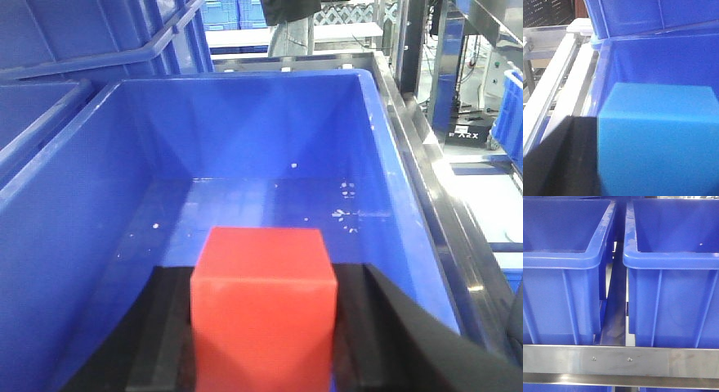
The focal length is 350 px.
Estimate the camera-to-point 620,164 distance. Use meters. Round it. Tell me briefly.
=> Its depth is about 0.10 m.
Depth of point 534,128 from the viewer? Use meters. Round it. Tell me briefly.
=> Around 0.71 m.
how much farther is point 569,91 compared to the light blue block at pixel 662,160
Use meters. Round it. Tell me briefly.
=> The gap is 0.63 m.
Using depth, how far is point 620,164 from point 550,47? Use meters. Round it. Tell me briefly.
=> roughly 1.01 m
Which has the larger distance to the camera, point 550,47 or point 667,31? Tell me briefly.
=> It's point 550,47.
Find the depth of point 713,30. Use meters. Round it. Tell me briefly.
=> Depth: 0.58 m.
